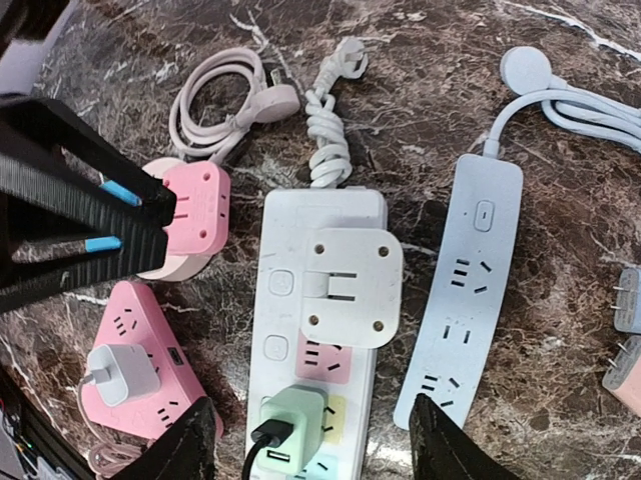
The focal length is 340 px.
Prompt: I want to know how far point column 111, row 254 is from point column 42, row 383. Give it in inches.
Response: 16.1 in

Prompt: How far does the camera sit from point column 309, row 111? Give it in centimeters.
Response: 22.8 cm

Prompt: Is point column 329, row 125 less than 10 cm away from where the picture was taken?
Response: no

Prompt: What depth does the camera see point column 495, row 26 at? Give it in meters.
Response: 0.222 m

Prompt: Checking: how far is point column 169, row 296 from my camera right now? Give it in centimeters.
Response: 27.4 cm

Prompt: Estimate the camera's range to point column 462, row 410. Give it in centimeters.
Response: 17.2 cm

